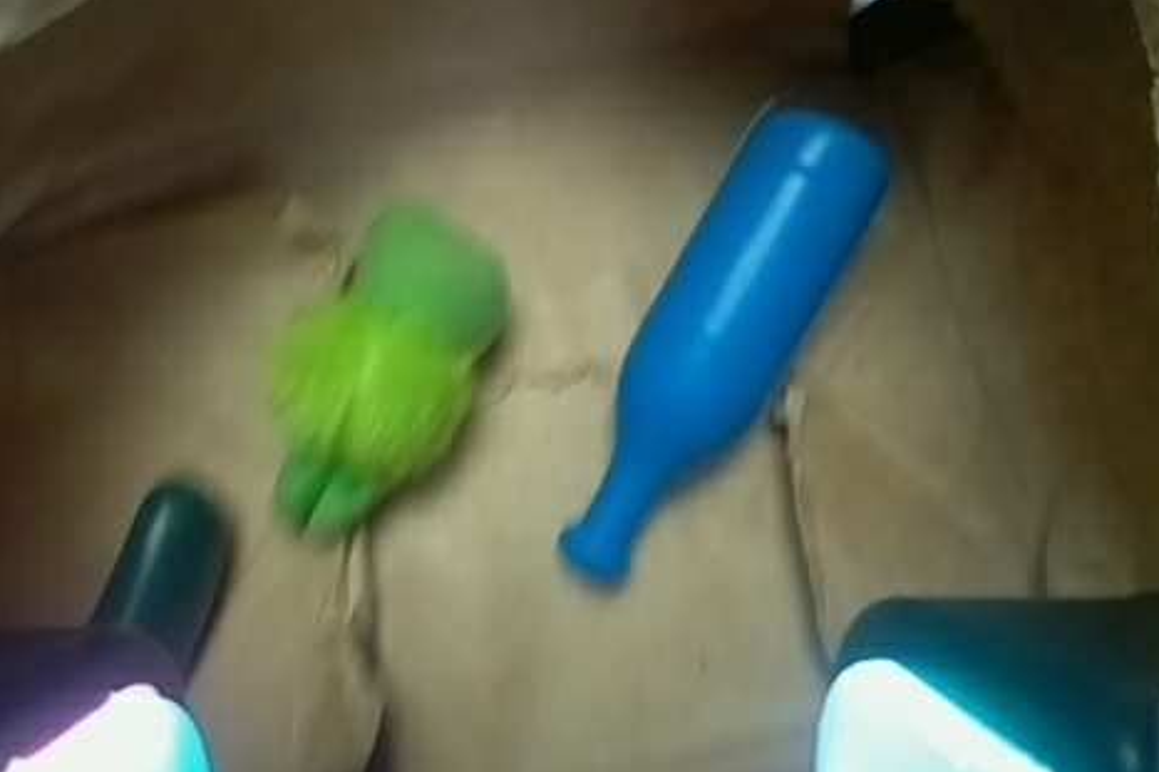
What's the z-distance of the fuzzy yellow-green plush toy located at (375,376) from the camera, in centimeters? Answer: The camera is 17.2 centimeters from the fuzzy yellow-green plush toy located at (375,376).
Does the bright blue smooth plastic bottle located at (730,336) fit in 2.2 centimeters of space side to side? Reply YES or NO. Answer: NO
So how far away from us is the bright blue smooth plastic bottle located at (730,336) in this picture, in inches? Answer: Roughly 6.9 inches from the viewpoint.
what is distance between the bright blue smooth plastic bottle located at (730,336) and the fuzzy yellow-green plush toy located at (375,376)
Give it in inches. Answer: Close to 3.0 inches.
